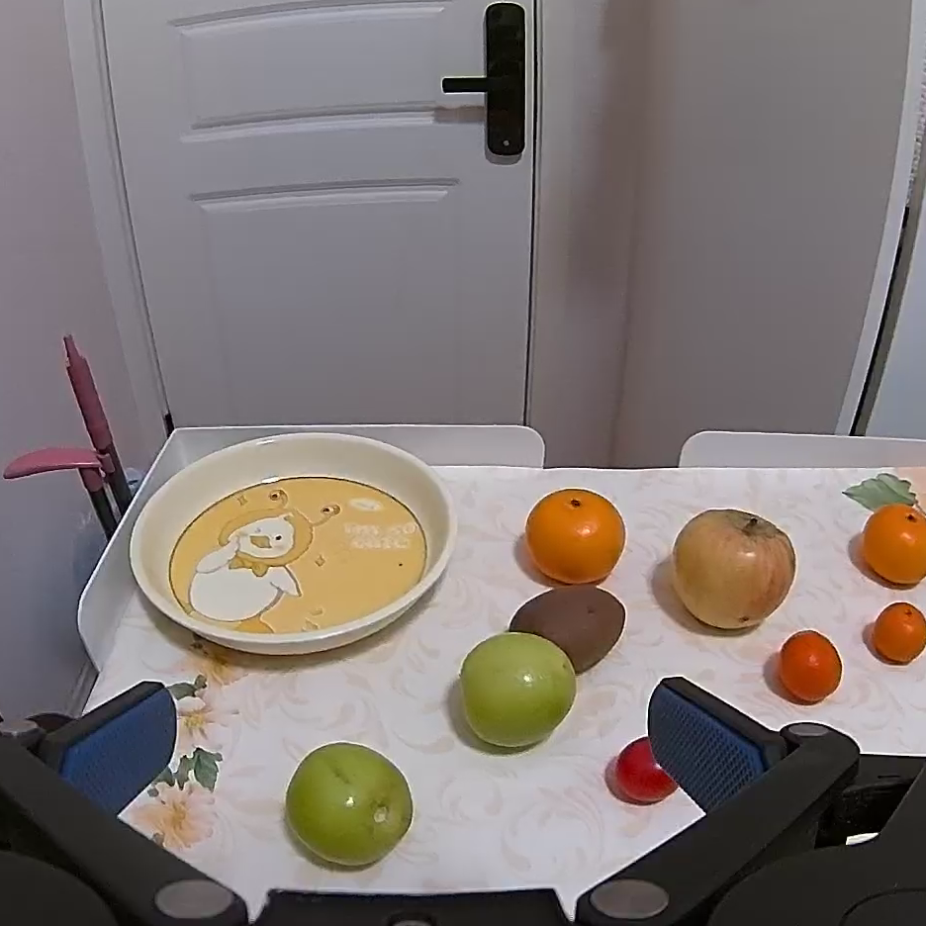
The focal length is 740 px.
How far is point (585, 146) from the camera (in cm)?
116.0
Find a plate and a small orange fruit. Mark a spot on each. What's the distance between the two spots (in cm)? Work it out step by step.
Plate: at (299, 541), depth ≈ 47.4 cm
Small orange fruit: at (573, 527), depth ≈ 42.4 cm
Gap in the image plane ≈ 16.7 cm
Depth gap = 47.4 - 42.4 = 5.0 cm
Straight-line distance = √(gap in the image plane² + depth gap²) = √(16.7² + 5.0²) = 17.4 cm
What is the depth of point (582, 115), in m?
1.124
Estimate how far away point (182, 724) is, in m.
0.362
